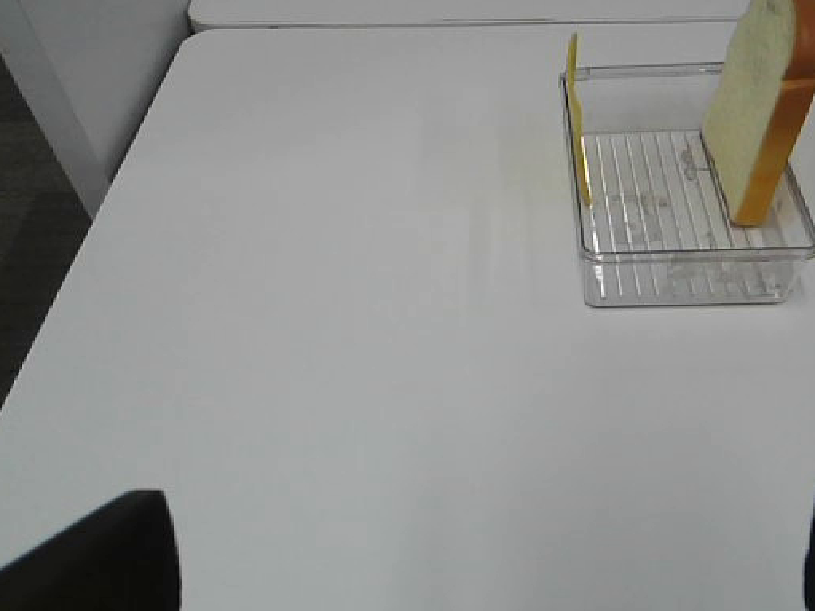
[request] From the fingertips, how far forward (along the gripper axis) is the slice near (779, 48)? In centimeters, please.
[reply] 37.2
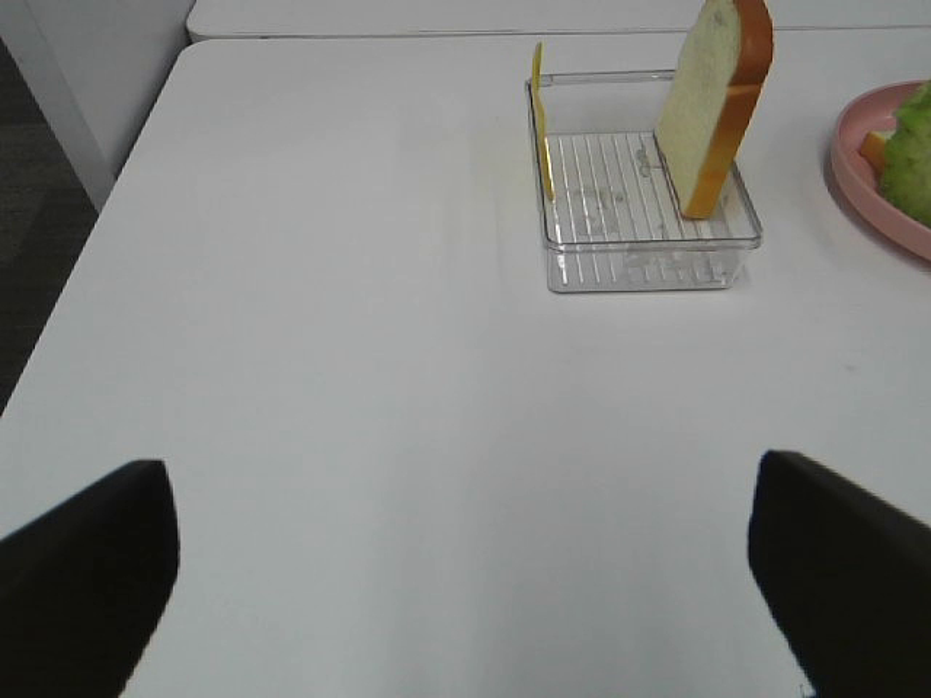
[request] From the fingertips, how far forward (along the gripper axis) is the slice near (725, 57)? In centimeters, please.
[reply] 37.3
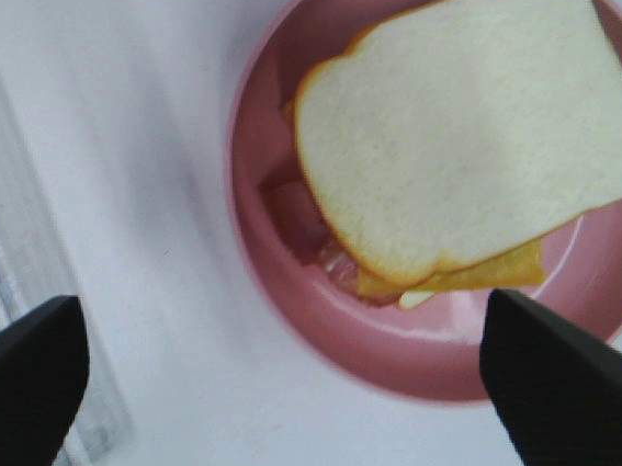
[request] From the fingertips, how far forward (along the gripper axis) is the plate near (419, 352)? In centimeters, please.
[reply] 11.5
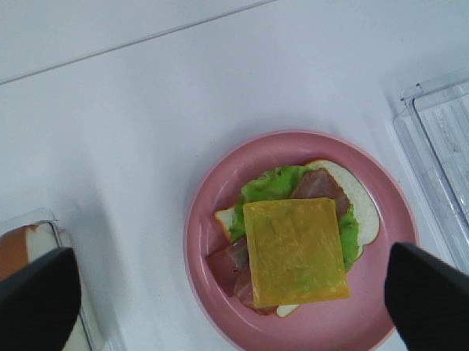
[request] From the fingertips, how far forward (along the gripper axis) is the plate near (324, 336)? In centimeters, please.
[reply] 17.4
